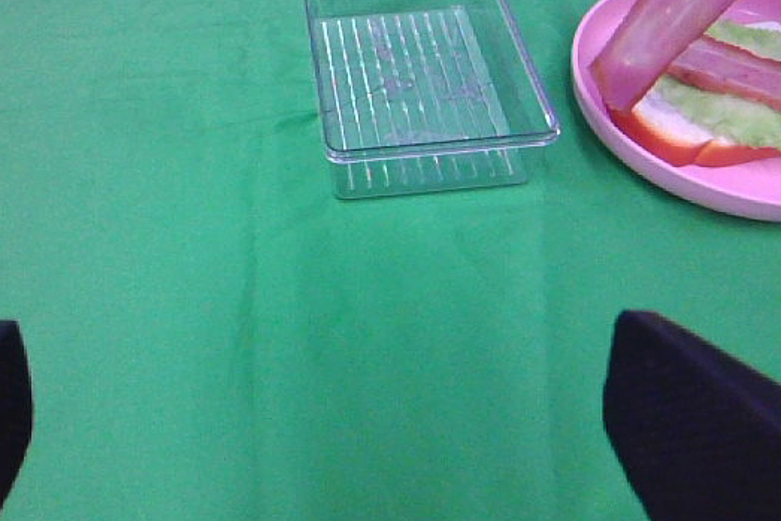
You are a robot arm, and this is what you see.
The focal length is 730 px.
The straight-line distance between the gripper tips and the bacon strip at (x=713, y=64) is 17.3in.
